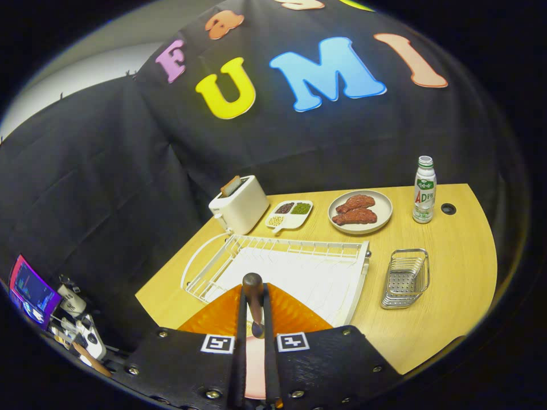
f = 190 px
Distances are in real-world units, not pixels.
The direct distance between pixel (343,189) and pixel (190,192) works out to 95 cm.
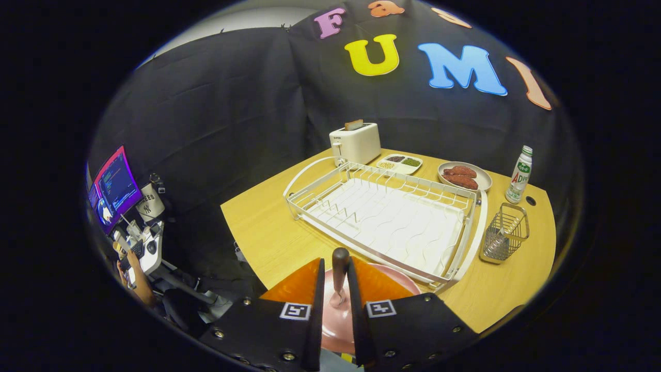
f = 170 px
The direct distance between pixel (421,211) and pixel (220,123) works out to 107 cm.
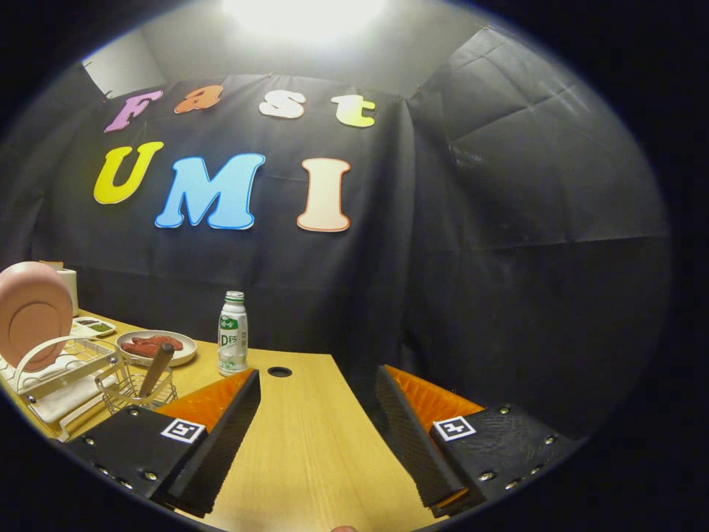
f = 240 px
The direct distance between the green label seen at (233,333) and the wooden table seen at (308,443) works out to 27 cm.
